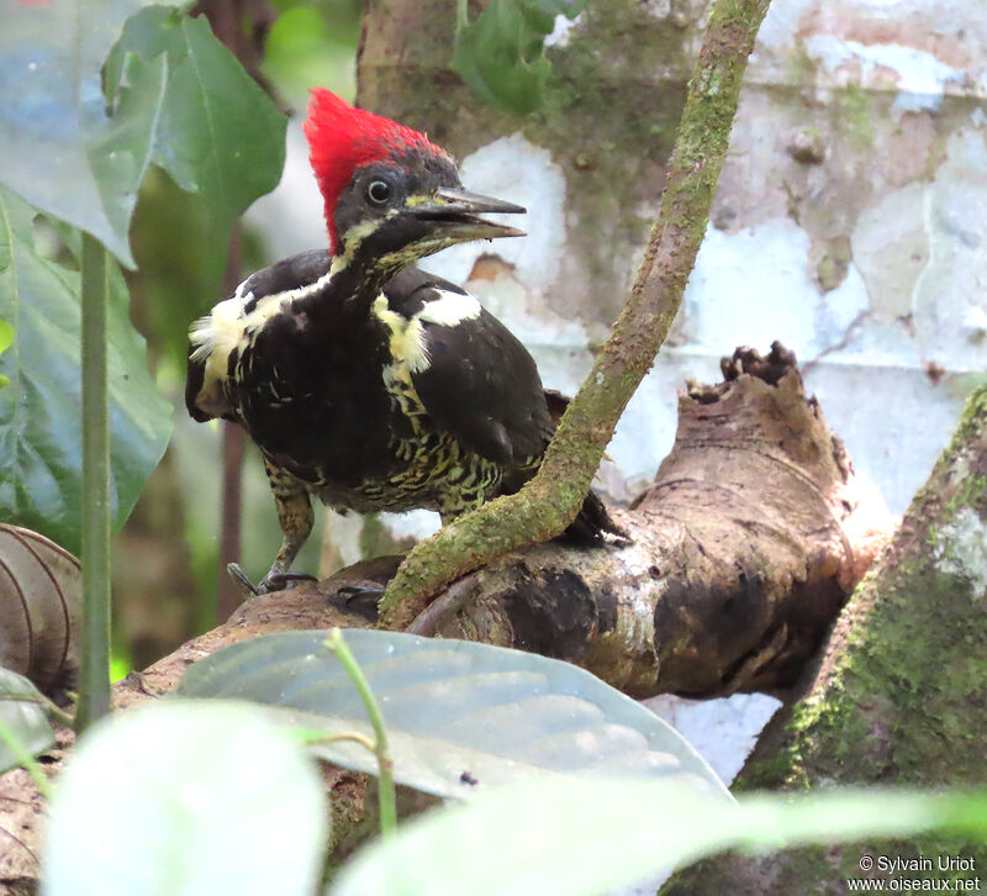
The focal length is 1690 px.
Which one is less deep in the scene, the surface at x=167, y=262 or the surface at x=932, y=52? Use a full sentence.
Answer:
Of the surface at x=167, y=262 and the surface at x=932, y=52, the lower depth value goes to the surface at x=932, y=52.
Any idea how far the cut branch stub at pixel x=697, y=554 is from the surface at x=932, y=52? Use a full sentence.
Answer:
A string stretched from the cut branch stub at pixel x=697, y=554 to the surface at x=932, y=52 would measure 247 mm.
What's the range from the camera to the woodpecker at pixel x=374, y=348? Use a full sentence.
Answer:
In camera coordinates, the woodpecker at pixel x=374, y=348 has a depth of 622 mm.
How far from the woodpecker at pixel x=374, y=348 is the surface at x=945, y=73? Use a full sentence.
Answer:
The surface at x=945, y=73 and the woodpecker at pixel x=374, y=348 sit about 276 mm from each other.
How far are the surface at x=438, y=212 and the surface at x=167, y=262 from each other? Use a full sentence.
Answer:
Measured in 3D, the distance from the surface at x=438, y=212 to the surface at x=167, y=262 is 338 mm.
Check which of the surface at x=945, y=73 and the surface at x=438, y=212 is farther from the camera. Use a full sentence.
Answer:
Of the two, the surface at x=945, y=73 and the surface at x=438, y=212, the farther is the surface at x=945, y=73.
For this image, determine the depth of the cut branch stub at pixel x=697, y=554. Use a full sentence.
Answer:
The scene depth at the cut branch stub at pixel x=697, y=554 is 619 mm.
